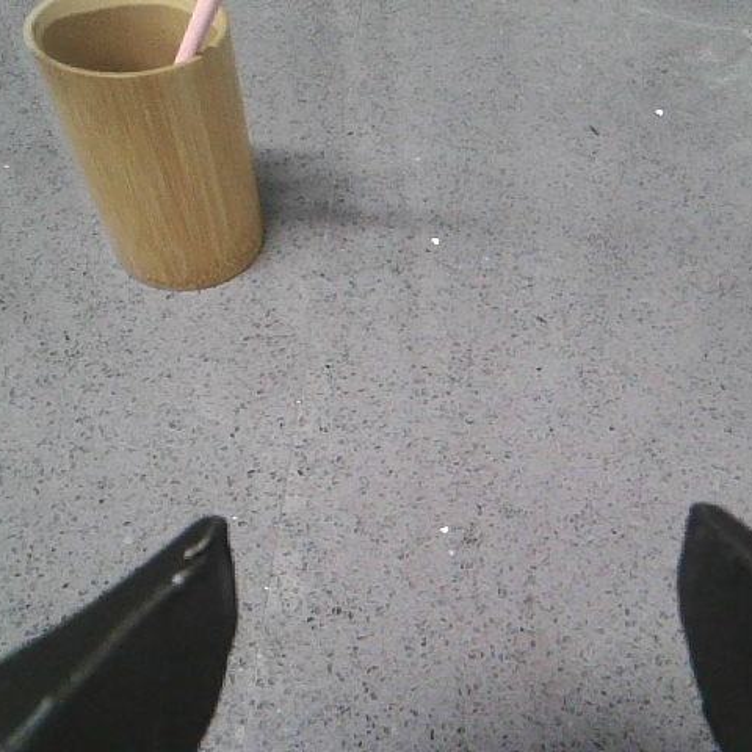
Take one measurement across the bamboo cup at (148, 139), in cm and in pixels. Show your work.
Real size ≈ 7.5 cm
Edges: (74, 153), (245, 122)
Size in pixels = √((245 - 74)² + (153 - 122)²) = 174 px
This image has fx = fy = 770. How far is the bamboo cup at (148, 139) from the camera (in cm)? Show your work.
Depth = focal length · real size / size in pixels = 770 · 7.5 / 174 = 33.2 cm
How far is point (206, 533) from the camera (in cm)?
10.5
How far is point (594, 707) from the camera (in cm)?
30.1
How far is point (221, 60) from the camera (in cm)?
33.1
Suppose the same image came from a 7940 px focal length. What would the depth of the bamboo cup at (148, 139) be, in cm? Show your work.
Depth = focal length · real size / size in pixels = 7940 · 7.5 / 174 = 342.2 cm
